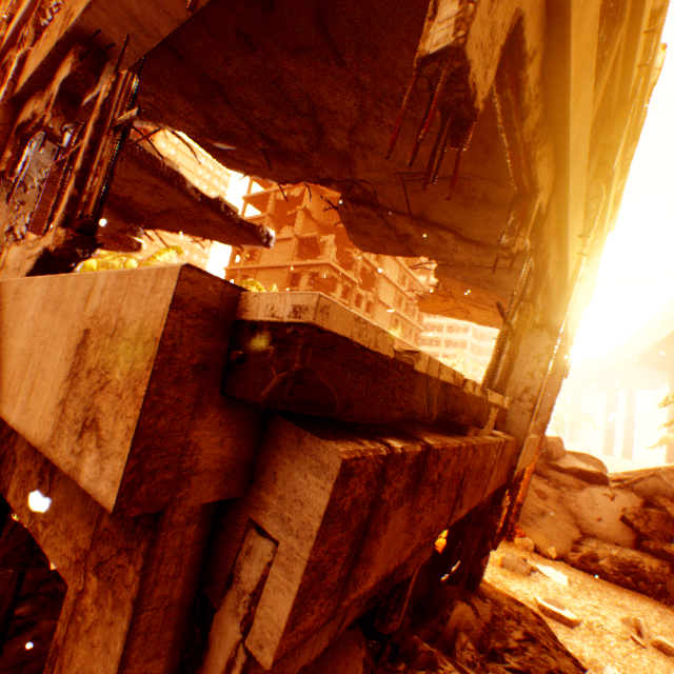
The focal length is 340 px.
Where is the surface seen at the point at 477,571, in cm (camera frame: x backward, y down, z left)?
(-480, 334, -200)

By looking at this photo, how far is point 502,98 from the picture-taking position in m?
1.83

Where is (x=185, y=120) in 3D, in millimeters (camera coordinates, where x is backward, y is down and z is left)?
(-4160, -2672, 1866)

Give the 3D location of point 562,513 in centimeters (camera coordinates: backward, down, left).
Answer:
(-947, 496, -635)

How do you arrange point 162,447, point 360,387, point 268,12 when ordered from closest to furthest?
point 162,447 < point 360,387 < point 268,12

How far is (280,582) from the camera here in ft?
3.48

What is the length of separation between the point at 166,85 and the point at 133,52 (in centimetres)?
68

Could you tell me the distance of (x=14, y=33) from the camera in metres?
6.67

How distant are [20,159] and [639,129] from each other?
45.0 ft

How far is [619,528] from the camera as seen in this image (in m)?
8.66

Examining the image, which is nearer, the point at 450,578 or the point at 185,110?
the point at 185,110

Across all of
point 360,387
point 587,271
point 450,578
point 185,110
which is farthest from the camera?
point 587,271

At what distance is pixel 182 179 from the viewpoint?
5.91 metres

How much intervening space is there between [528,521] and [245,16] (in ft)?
36.9

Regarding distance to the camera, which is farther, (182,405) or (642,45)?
(642,45)

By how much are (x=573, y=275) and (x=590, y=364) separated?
241 feet

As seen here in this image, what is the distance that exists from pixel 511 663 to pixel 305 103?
640 cm

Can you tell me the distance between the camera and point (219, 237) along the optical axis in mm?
7723

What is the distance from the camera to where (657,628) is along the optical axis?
6.08m

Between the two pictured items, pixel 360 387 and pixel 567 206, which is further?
pixel 567 206

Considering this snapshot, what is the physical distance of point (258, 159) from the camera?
5.07 meters

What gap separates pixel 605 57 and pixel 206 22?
4.28m

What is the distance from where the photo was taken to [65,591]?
9.50ft
